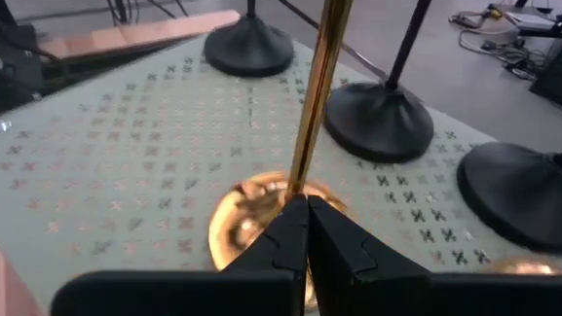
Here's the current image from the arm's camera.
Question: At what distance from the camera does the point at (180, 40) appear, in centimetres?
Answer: The camera is 51.5 cm from the point at (180, 40).

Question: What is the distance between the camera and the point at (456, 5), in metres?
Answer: Approximately 3.138 m.

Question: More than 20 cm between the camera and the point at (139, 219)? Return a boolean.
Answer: false

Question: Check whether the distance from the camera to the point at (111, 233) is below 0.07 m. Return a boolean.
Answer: false

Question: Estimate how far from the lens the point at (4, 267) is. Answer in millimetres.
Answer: About 268 mm.

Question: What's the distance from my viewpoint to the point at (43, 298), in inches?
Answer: Maybe 4.6 in.

